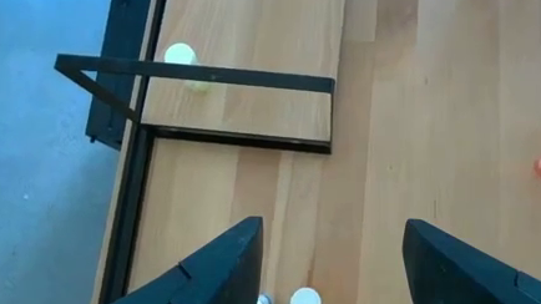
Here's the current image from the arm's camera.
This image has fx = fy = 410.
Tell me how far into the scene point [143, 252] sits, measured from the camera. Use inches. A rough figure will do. Somewhere near 17 in.
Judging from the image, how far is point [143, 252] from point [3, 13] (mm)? The distance is about 1519 mm.
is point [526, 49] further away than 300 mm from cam yes
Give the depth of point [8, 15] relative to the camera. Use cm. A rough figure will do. Estimated at 154 cm.
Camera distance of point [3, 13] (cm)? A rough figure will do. It's 155 cm away.
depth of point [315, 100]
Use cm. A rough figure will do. Somewhere near 42 cm.
